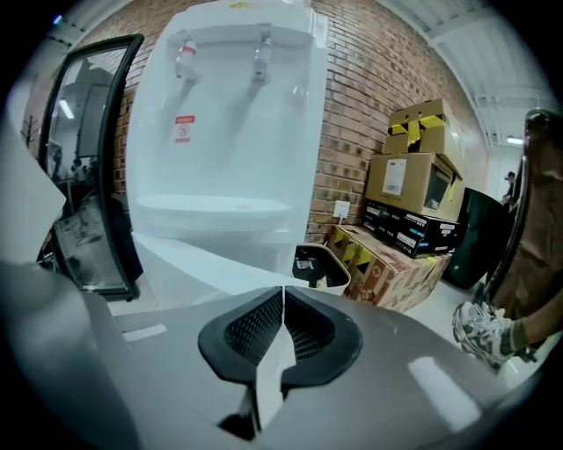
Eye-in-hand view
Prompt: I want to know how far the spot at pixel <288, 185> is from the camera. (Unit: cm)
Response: 18.2

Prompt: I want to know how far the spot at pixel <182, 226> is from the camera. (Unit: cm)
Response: 15.6

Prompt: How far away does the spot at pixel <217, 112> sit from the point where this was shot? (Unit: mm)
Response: 148

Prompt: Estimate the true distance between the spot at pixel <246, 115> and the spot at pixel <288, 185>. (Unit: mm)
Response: 120

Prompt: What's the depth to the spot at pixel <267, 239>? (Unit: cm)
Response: 19.1

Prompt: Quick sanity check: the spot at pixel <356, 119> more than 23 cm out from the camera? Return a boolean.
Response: true

